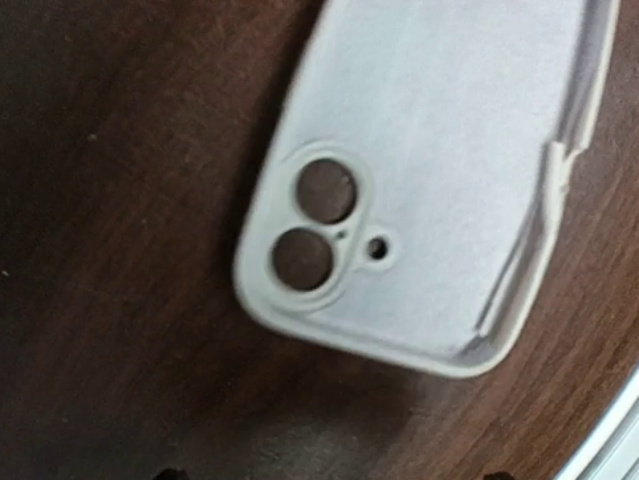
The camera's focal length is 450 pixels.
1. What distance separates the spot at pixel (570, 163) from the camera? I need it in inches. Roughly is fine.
5
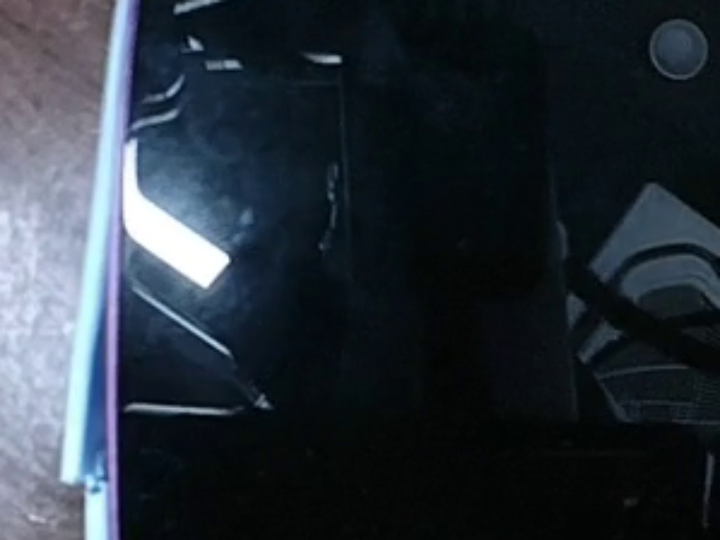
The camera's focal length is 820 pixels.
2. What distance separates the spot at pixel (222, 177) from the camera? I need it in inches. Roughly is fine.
3
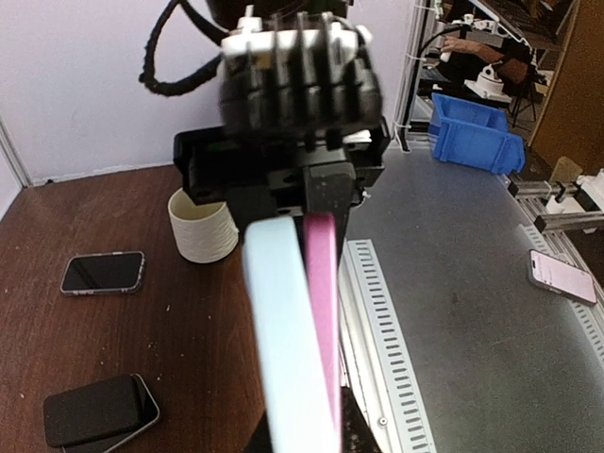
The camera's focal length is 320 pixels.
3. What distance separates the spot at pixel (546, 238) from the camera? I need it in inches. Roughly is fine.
21
